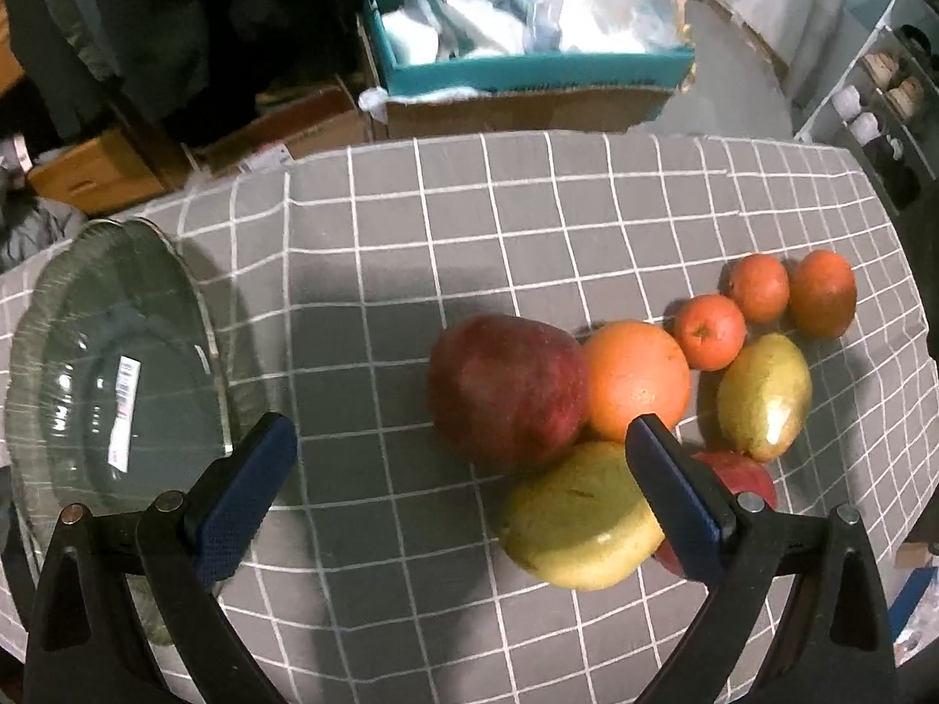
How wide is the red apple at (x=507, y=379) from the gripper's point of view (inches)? 2.4 inches.
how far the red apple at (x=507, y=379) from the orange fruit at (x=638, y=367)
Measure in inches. 2.6 inches.
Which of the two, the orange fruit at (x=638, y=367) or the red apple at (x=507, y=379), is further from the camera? The orange fruit.
